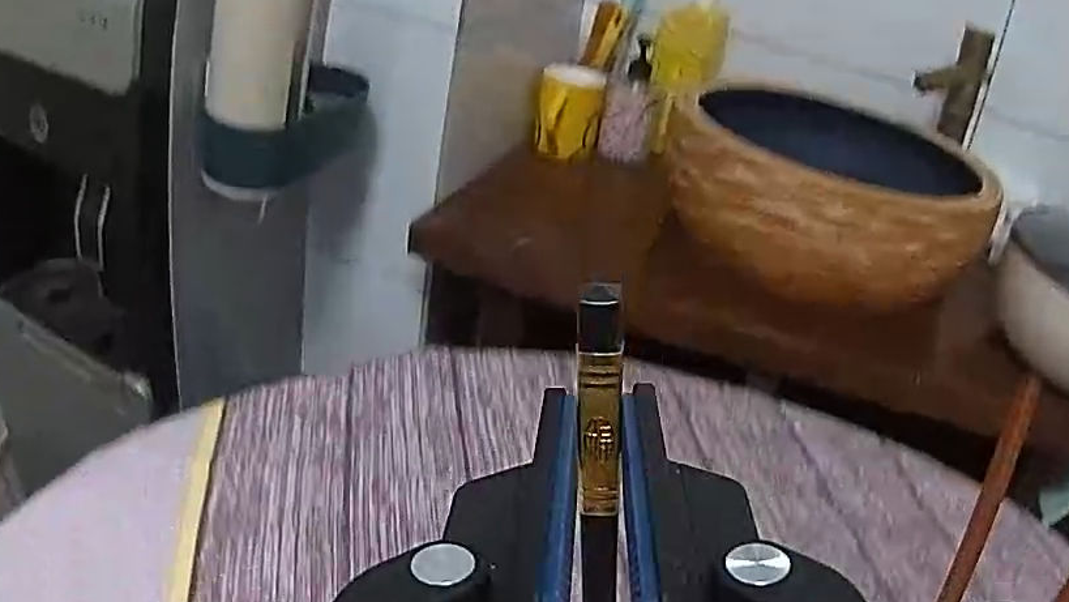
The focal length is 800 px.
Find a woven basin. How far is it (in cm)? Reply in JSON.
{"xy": [841, 205], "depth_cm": 69.6}
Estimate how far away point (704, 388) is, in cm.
61.8
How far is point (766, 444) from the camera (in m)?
0.56
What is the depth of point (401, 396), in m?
0.53
